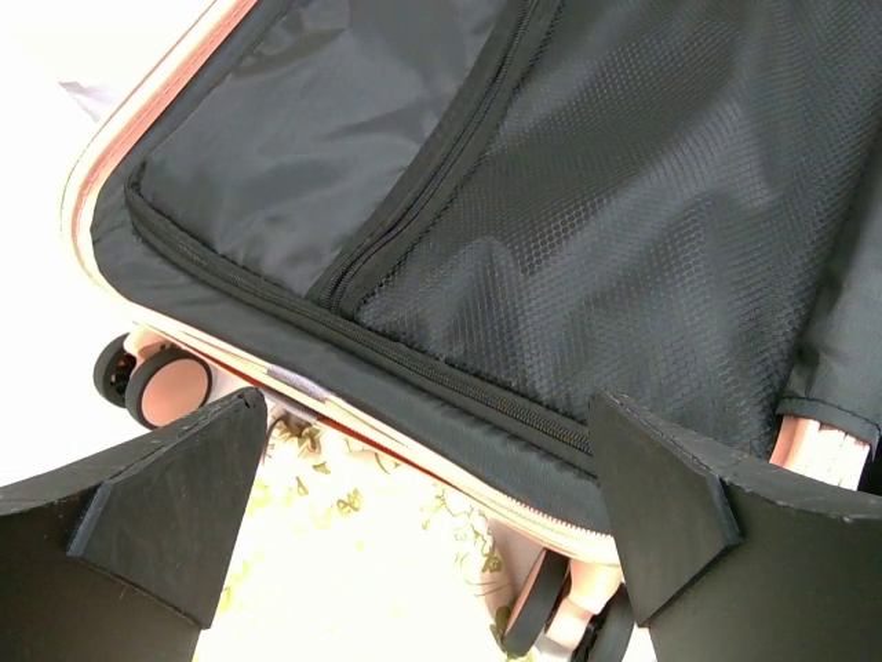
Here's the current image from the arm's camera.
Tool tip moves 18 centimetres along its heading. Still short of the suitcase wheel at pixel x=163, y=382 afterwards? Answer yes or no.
no

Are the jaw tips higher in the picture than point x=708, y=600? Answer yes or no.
yes

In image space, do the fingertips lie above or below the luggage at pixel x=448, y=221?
below

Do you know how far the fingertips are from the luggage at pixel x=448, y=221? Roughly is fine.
around 18 centimetres

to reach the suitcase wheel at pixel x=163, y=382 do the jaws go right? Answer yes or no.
no

